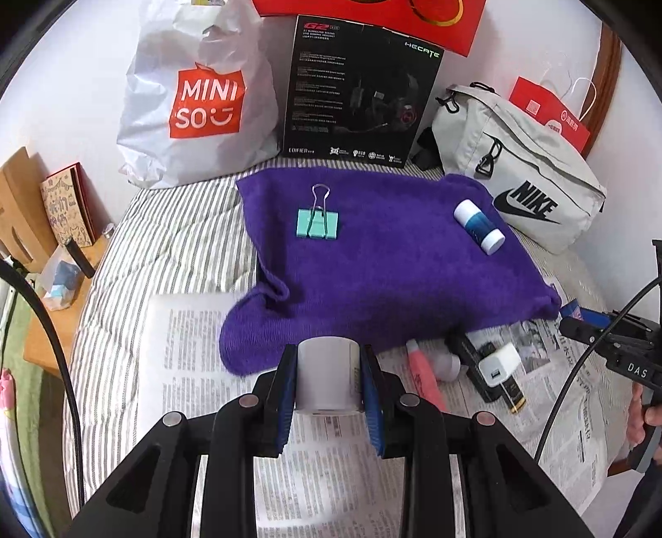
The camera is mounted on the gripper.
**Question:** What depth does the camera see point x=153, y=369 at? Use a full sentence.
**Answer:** From the lens, point x=153, y=369 is about 15.5 cm away.

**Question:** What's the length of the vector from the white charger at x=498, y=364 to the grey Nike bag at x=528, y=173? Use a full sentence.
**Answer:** The segment joining the white charger at x=498, y=364 and the grey Nike bag at x=528, y=173 has a length of 32.4 cm.

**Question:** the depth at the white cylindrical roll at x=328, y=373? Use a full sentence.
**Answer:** The estimated depth of the white cylindrical roll at x=328, y=373 from the camera is 9.5 cm.

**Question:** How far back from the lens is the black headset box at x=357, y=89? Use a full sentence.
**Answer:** The black headset box at x=357, y=89 is at a depth of 29.7 cm.

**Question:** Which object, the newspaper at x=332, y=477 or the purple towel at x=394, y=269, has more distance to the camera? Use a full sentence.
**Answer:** Comparing the newspaper at x=332, y=477 with the purple towel at x=394, y=269, the object at greater depth is the purple towel.

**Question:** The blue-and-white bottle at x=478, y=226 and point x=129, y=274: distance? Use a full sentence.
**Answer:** The straight-line distance between the blue-and-white bottle at x=478, y=226 and point x=129, y=274 is 41.8 cm.

